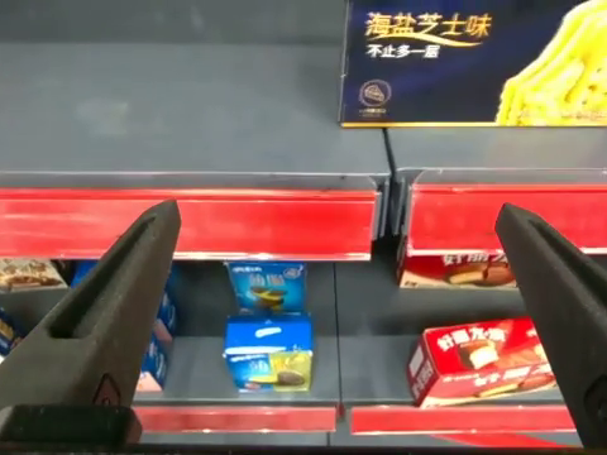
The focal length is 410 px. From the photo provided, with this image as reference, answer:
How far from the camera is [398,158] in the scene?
224mm

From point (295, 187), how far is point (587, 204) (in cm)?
15.7

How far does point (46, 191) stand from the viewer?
0.22 m

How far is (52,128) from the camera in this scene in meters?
0.25

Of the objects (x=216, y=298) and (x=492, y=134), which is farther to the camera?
(x=216, y=298)

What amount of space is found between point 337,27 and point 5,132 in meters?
0.24

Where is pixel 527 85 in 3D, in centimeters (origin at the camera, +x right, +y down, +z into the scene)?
(12.1, -7.7, 22.0)

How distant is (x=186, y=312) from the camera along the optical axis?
0.62 metres

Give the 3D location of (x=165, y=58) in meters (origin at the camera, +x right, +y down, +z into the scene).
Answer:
(-0.101, -0.123, 0.301)

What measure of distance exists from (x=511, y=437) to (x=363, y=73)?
1.885ft

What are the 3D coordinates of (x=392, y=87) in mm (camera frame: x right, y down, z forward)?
(49, -76, 224)

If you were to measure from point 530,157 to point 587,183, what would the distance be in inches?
1.26

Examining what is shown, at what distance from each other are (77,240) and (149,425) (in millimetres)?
428

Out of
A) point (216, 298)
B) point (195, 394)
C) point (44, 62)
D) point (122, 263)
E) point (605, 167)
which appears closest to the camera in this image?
point (122, 263)

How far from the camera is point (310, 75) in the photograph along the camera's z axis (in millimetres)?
286

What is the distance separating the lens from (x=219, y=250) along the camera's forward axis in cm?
23.4

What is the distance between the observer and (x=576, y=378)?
8.5 centimetres

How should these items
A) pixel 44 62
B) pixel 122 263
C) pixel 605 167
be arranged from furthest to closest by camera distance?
1. pixel 44 62
2. pixel 605 167
3. pixel 122 263

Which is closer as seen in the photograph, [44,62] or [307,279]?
[44,62]

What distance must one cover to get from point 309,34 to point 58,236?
22.7 cm

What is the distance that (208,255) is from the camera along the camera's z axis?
0.773ft

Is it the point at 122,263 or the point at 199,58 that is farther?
the point at 199,58

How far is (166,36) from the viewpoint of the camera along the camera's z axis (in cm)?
31.9
